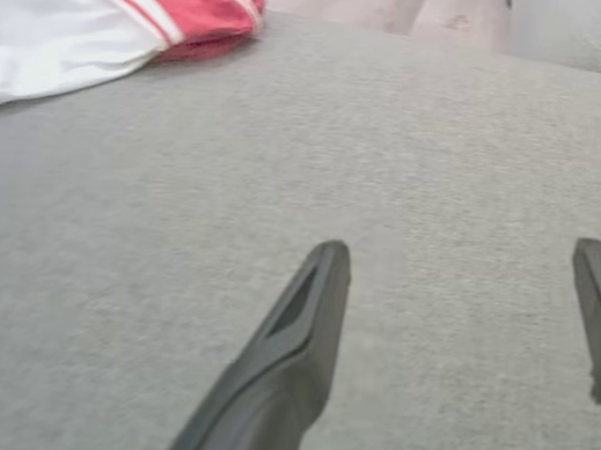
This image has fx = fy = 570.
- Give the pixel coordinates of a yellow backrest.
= Yellow backrest not found.
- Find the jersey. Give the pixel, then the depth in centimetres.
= (100, 8), 37 cm
